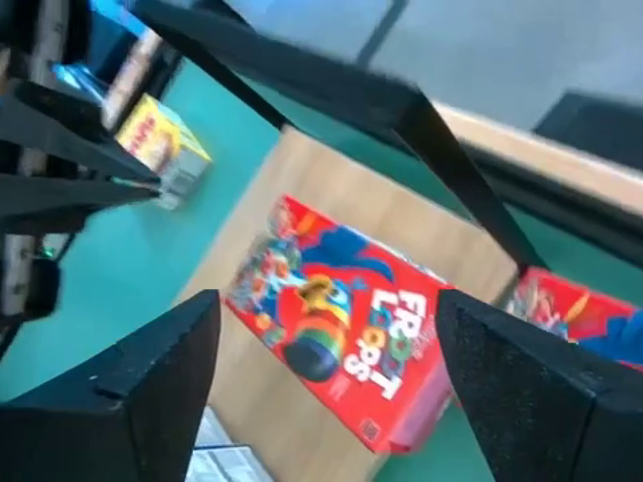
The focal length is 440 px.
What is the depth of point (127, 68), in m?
0.674
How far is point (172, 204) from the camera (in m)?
0.460
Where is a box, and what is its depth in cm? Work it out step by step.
Pixel: (331, 296)
Opposite edges: (310, 389), (393, 250)
Apparent size = √((393 − 310)² + (389 − 250)²) = 162 px
True size ≈ 7.4 cm
Depth = focal length × true size / apparent size = 440 × 7.4 / 162 = 20.1 cm
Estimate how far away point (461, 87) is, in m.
1.258
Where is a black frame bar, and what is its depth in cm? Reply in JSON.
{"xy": [382, 106], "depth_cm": 10.0}
